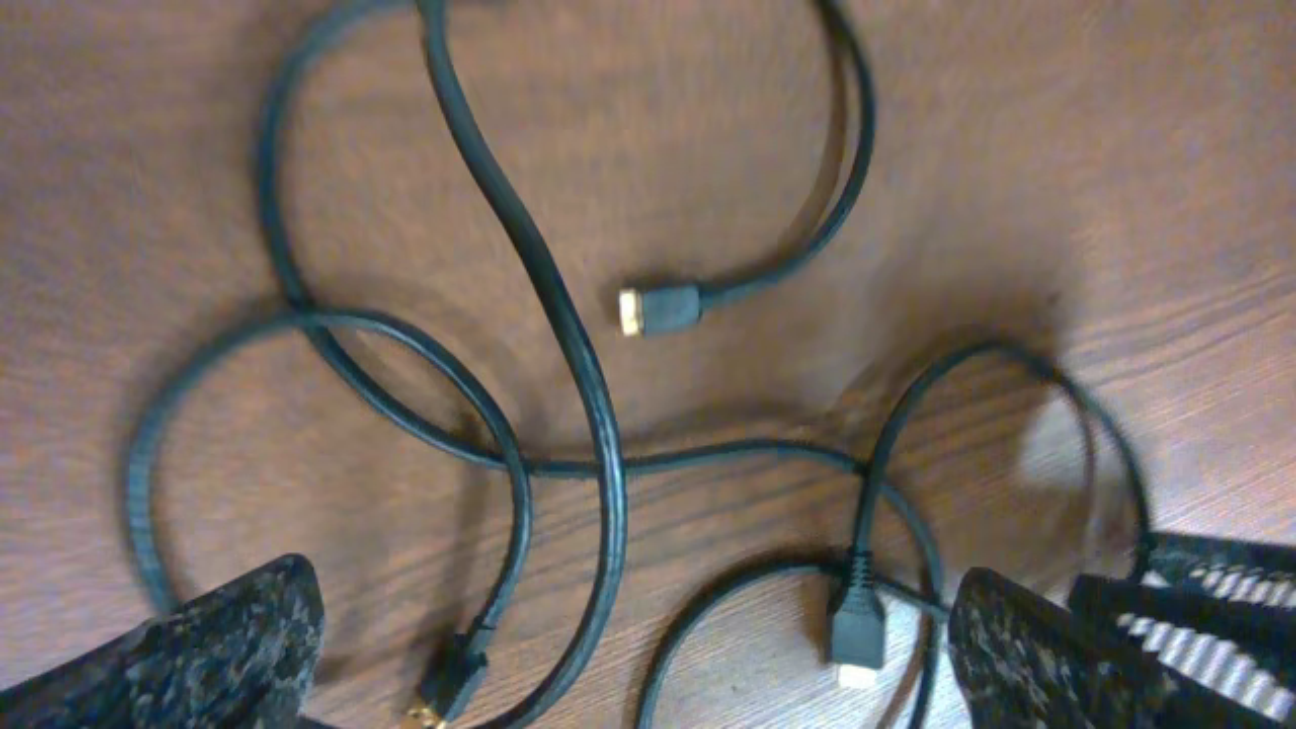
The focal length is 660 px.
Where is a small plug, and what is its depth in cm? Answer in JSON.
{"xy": [857, 614], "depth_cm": 23.5}
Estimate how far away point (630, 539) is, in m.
0.221
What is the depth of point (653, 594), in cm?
22.4
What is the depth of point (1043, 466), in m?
0.279
